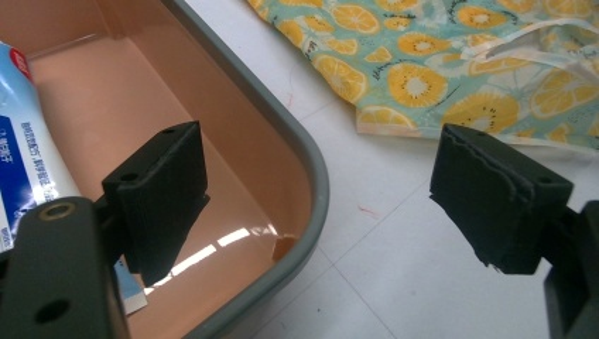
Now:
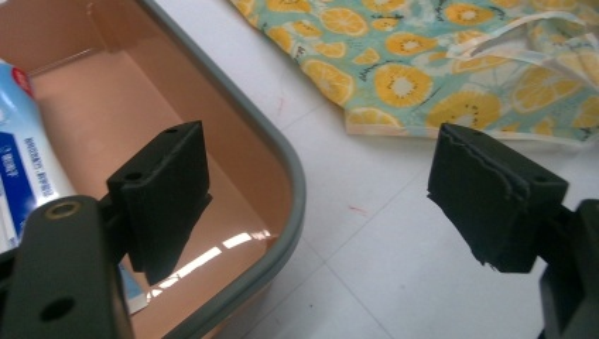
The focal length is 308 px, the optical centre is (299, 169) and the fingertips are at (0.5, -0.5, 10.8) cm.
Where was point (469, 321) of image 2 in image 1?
[480, 329]
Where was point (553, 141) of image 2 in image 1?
[567, 149]
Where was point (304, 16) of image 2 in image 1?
[316, 11]
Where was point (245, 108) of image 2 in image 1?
[263, 98]
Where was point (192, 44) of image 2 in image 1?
[207, 29]
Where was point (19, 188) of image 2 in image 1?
[14, 175]
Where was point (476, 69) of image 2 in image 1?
[495, 71]
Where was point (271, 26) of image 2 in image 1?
[282, 19]
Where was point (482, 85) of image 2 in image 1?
[501, 88]
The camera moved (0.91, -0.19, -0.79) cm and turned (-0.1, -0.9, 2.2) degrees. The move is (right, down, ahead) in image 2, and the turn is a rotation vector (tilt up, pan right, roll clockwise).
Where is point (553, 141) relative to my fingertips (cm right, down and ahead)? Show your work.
Match in image 1: (567, 149)
Lens distortion: small
With the camera's turn undone = (567, 149) rotated by (0.1, 0.9, -2.2) degrees = (575, 138)
Parallax in x = 575 - 553 = 22 px
Pixels from centre = 575 - 299 = 276 px
Depth = (focal length * move right - pixels from centre * move ahead) / parallax = (308 * 0.91 - 276 * (-0.79)) / 22 = (280.28 - (-218.04)) / 22 = 498.32 / 22 = 22.7 cm
Right of the camera ≈ 18.9 cm
Down from the camera ≈ -2.1 cm
Offset = (right, down, depth) - fingertips = (18.9, -2.1, 22.7) - (0.5, -0.5, 10.8) = (18.4, -1.6, 11.9) cm
Would closing now pinch that exact spot? no
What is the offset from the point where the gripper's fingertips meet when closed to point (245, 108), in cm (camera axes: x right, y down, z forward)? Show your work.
Match in image 1: (263, 98)
Lens distortion: small
With the camera's turn undone = (263, 98) rotated by (0.1, 0.9, -2.2) degrees = (265, 99)
Parallax in x = 265 - 245 = 20 px
Pixels from centre = 265 - 299 = -34 px
Depth = (focal length * move right - pixels from centre * move ahead) / parallax = (308 * 0.91 - (-34) * (-0.79)) / 20 = (280.28 - 26.86) / 20 = 253.42 / 20 = 12.7 cm
Right of the camera = (x - centre x) * depth / focal length = (245 - 299) * 12.7 / 308 = -2.2 cm
Down from the camera = (y - centre y) * depth / focal length = (108 - 169) * 12.7 / 308 = -2.5 cm
Offset = (right, down, depth) - fingertips = (-2.2, -2.5, 12.7) - (0.5, -0.5, 10.8) = (-2.7, -2.0, 1.9) cm
Would closing now pinch that exact spot? no
